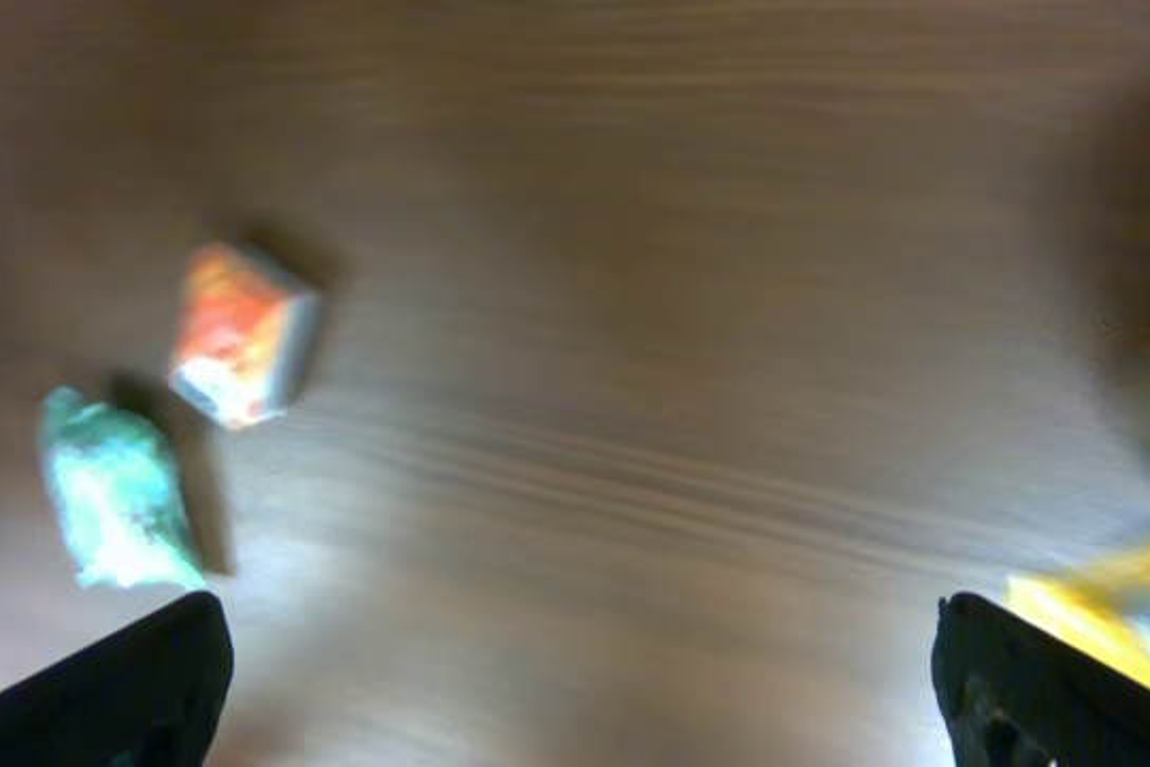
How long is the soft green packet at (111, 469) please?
roughly 109 millimetres

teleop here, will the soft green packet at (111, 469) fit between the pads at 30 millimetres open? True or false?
false

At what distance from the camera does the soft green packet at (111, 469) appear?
roughly 374 millimetres

